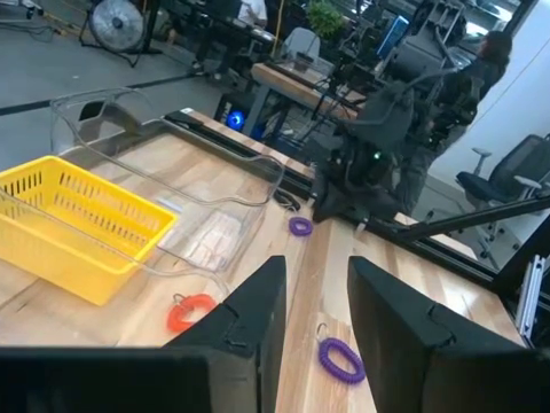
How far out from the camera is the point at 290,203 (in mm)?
672

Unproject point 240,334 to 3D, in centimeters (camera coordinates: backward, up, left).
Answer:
(-6.2, -2.1, 0.6)

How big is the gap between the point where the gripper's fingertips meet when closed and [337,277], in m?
0.441

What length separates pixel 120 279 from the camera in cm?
31.4

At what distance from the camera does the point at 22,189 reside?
37.2 cm

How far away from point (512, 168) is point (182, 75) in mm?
3593

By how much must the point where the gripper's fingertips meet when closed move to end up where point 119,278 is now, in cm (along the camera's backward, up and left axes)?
(-20.1, -3.9, 14.2)

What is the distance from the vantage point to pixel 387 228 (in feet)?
2.343

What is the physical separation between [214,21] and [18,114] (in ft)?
7.659

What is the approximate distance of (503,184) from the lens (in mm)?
3483

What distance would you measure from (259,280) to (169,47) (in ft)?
16.314

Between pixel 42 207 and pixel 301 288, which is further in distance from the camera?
pixel 301 288

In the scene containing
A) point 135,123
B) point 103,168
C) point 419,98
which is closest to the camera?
point 419,98

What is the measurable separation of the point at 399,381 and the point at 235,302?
35 millimetres

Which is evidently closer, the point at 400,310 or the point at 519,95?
the point at 400,310

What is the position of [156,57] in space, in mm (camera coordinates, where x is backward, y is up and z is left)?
(-4471, 1772, 1414)

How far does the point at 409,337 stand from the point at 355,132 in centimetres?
40.6

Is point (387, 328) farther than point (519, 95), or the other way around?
point (519, 95)

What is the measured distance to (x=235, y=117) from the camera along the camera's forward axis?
2599 mm

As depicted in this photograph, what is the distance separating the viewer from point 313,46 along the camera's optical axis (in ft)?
8.582

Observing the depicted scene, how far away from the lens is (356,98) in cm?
203.6

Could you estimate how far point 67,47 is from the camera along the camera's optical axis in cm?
363.2

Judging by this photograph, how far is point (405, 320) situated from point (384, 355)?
1.5 cm

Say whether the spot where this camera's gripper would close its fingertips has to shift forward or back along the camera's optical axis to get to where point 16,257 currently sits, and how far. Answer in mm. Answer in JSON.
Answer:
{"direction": "forward", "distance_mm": 215}

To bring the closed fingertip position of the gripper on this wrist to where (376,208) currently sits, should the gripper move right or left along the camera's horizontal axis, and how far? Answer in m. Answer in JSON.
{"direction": "right", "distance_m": 0.119}

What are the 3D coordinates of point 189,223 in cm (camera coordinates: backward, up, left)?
(-50.1, -2.2, 11.4)

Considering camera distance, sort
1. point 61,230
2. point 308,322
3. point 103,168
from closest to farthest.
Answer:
point 61,230, point 308,322, point 103,168
